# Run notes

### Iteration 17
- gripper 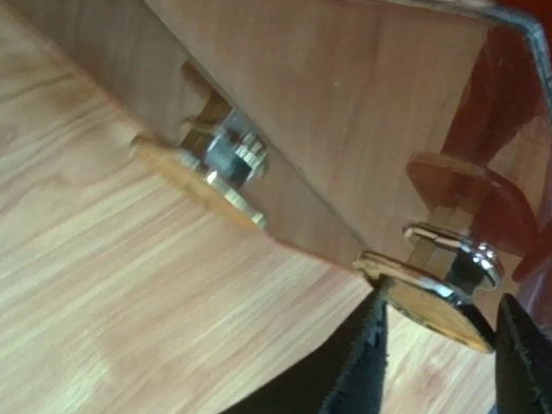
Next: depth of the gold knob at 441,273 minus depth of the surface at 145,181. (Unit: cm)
Close to -9.2 centimeters.
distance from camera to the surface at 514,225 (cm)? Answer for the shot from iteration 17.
Approximately 11.6 centimeters.
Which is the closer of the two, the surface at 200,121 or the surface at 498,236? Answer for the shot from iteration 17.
the surface at 498,236

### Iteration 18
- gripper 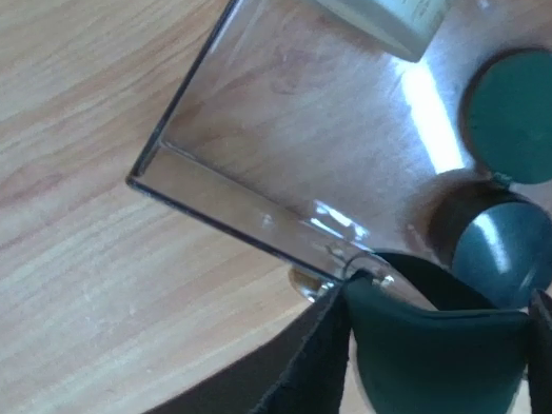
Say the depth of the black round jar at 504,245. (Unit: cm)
It's about 24.1 centimeters away.
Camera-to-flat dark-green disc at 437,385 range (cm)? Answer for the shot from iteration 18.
I'd estimate 13.8 centimeters.
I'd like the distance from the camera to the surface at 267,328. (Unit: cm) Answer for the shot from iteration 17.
28.7 centimeters from the camera.
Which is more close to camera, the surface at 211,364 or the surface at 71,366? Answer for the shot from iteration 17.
It's the surface at 71,366.
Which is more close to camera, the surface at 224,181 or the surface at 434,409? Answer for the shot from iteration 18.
The surface at 434,409 is closer to the camera.
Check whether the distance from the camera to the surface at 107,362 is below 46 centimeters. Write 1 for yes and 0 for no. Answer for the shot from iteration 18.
1
